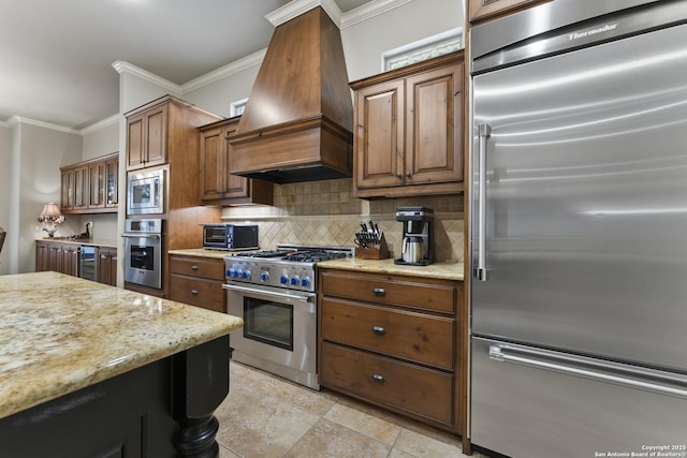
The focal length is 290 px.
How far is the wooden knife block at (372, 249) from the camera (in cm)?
231.2
